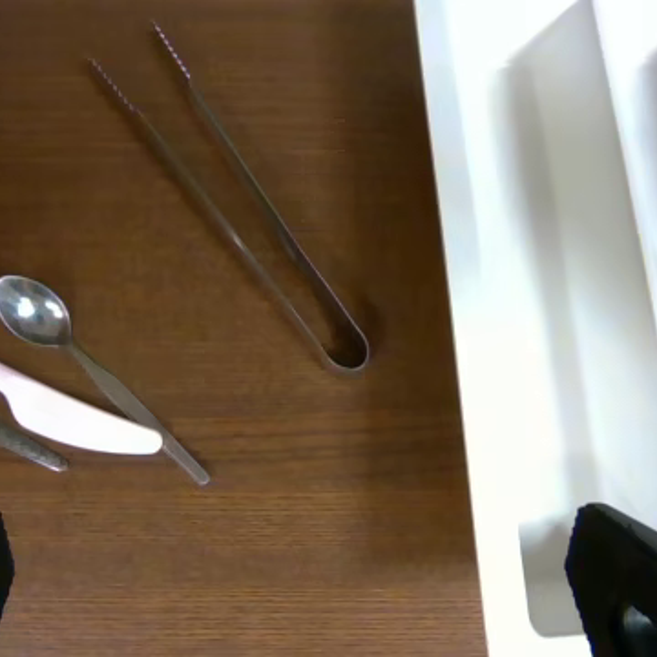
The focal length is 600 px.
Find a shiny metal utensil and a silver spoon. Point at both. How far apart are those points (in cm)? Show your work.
Shiny metal utensil: at (347, 358), depth ≈ 30.0 cm
Silver spoon: at (30, 307), depth ≈ 28.2 cm
Gap across the image ≈ 15.5 cm
Depth gap = 30.0 - 28.2 = 1.8 cm
Distance = √(gap across the image² + depth gap²) = √(15.5² + 1.8²) = 15.6 cm
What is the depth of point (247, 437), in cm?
29.0
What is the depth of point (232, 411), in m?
0.292
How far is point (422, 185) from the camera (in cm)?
32.2
